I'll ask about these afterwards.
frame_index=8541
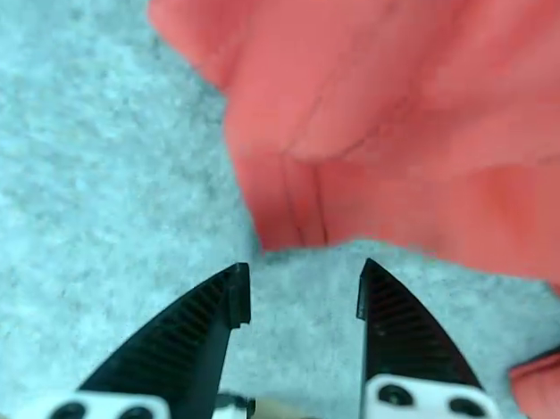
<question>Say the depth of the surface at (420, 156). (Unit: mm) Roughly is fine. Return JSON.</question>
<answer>{"value_mm": 102}</answer>
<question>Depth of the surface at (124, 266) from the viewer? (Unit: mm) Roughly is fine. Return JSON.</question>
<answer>{"value_mm": 132}</answer>
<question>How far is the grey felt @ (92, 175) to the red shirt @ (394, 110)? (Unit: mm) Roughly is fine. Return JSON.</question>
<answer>{"value_mm": 79}</answer>
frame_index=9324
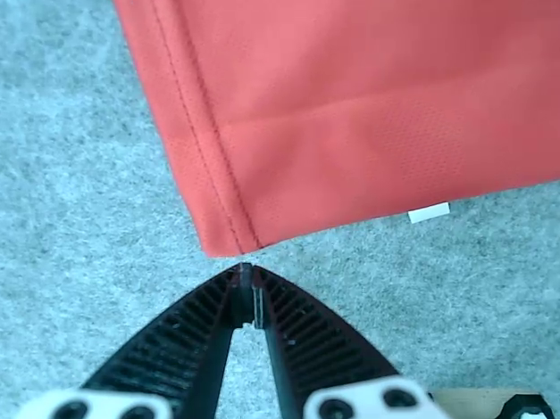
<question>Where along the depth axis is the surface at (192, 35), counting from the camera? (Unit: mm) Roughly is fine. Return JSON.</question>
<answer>{"value_mm": 122}</answer>
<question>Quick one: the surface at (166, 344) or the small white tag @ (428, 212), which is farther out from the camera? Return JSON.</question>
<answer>{"value": "small white tag @ (428, 212)"}</answer>
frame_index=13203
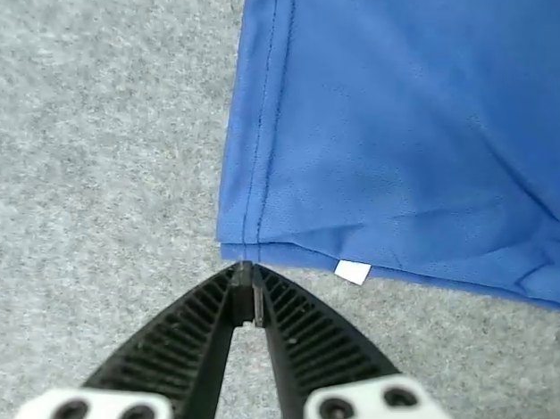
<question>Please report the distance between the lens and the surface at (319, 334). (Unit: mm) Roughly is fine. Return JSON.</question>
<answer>{"value_mm": 94}</answer>
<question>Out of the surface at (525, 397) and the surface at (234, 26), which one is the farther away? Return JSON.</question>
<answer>{"value": "surface at (525, 397)"}</answer>
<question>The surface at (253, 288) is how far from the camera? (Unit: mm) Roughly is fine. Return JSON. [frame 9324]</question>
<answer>{"value_mm": 117}</answer>
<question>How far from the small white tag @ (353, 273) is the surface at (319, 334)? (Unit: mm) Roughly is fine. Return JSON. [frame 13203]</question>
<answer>{"value_mm": 107}</answer>
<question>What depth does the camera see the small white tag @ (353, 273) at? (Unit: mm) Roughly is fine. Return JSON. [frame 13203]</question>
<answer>{"value_mm": 197}</answer>
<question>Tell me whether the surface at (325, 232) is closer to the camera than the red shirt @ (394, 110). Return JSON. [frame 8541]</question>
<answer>{"value": false}</answer>
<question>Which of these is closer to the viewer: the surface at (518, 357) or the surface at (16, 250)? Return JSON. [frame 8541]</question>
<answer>{"value": "surface at (16, 250)"}</answer>
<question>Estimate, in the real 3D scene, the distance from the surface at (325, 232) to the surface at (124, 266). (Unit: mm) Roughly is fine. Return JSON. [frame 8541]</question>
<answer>{"value_mm": 66}</answer>
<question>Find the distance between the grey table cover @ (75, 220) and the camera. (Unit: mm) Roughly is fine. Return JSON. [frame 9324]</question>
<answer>{"value_mm": 147}</answer>
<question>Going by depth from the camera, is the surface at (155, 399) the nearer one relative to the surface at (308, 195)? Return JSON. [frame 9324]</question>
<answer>{"value": true}</answer>
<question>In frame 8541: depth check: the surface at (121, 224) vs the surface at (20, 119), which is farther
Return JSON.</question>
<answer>{"value": "surface at (121, 224)"}</answer>
